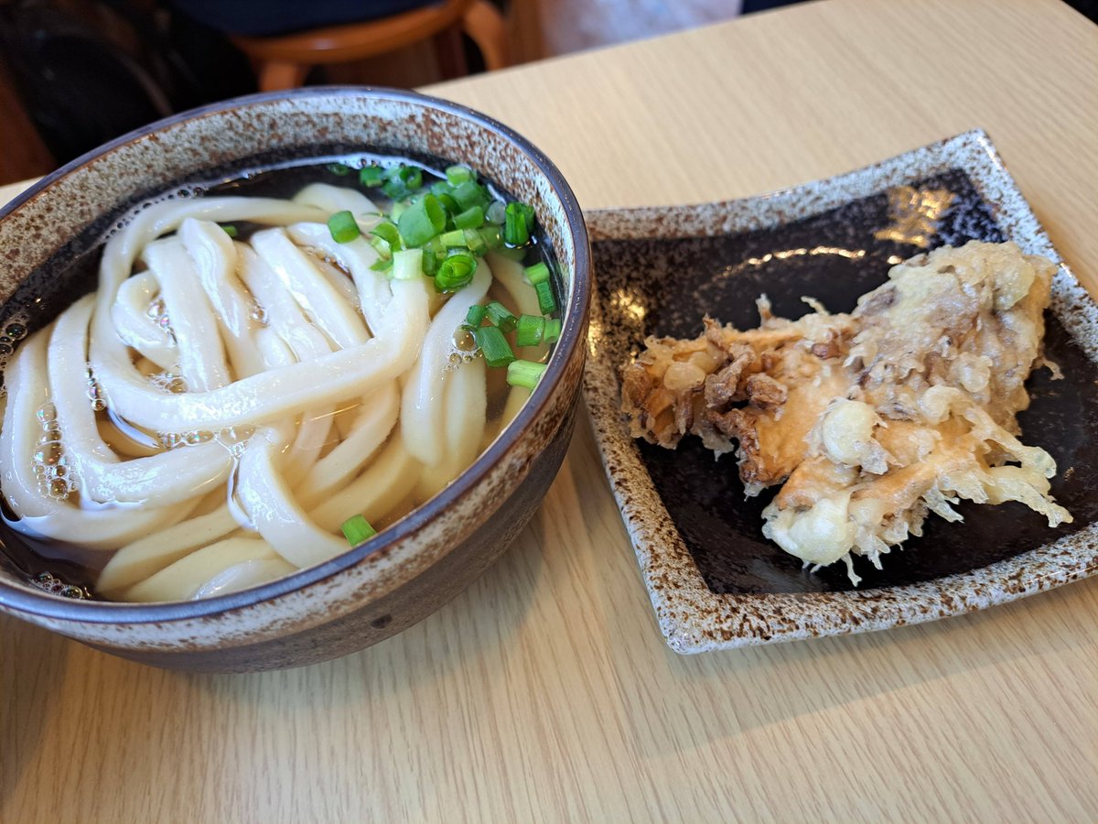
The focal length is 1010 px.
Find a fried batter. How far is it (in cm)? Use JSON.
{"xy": [868, 402], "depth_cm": 30.8}
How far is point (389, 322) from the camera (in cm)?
30.0
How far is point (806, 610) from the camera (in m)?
0.27
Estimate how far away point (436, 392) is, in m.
0.29
